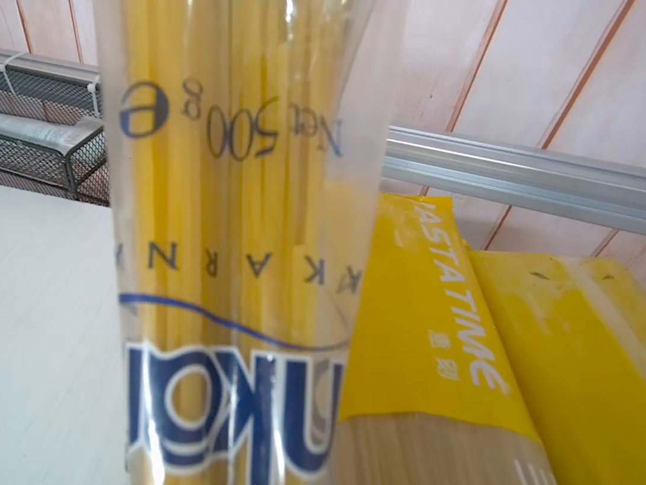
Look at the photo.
farther from viewpoint the surface at column 59, row 386 vs the surface at column 620, row 76 = the surface at column 620, row 76
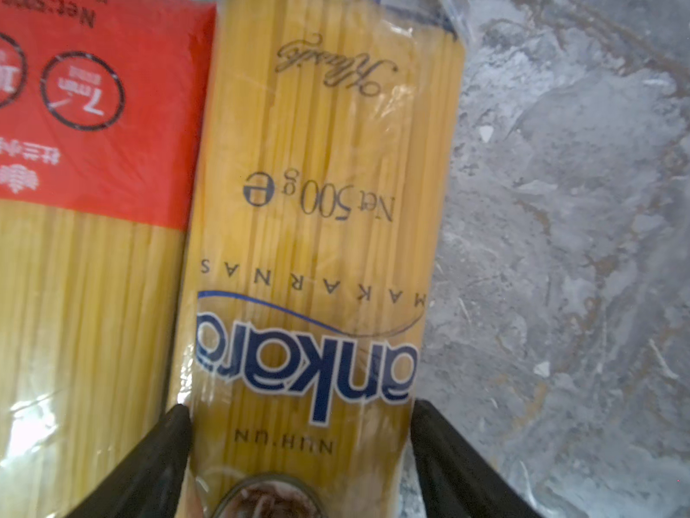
farther from viewpoint the surface at column 94, row 315 vs the surface at column 545, row 137 = the surface at column 545, row 137
